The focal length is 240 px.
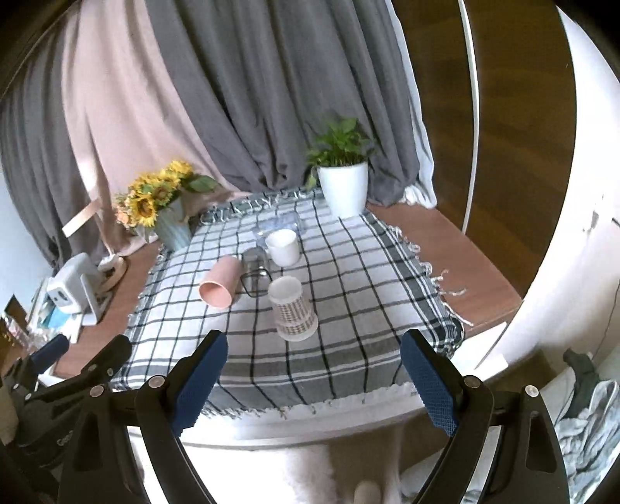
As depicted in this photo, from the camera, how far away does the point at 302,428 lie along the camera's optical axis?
0.506 metres

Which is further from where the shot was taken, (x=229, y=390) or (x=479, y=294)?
(x=479, y=294)

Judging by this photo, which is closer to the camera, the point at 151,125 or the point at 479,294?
the point at 479,294

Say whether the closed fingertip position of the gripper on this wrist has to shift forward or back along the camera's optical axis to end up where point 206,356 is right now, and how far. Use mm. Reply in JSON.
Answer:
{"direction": "back", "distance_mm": 42}

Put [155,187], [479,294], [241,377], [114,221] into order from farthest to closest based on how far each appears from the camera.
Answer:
[114,221]
[155,187]
[479,294]
[241,377]

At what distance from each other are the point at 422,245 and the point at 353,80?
483 mm

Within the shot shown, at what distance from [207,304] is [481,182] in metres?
0.666

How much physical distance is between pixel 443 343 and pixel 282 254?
359 millimetres

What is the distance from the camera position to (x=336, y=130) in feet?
1.818

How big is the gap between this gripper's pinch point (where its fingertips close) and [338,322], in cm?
27.4

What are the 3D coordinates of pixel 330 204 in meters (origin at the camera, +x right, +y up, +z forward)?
(0.052, 0.175, 0.656)

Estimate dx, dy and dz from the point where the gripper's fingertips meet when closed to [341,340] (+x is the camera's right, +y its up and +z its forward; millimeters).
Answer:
(46, -82, 235)

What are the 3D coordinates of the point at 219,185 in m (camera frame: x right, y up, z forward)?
(-0.320, 0.275, 0.740)

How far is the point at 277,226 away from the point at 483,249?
512 mm

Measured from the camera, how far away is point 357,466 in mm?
693

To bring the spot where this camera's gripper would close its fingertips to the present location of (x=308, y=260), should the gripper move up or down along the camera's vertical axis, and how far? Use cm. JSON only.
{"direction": "up", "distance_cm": 4.8}

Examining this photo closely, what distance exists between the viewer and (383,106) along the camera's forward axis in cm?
48.9

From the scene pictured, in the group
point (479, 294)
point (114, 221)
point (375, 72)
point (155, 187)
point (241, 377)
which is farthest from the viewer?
point (114, 221)

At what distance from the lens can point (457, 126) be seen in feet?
1.352

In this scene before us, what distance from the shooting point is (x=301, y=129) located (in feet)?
2.063

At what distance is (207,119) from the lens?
56.9cm

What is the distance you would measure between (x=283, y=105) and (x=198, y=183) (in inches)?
13.76

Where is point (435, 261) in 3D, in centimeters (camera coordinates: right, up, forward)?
(27.0, 1.1, 47.1)

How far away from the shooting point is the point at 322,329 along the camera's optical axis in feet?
1.273

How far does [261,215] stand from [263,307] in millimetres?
397

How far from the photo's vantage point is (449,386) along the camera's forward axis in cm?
6.5

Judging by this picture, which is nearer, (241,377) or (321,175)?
(241,377)
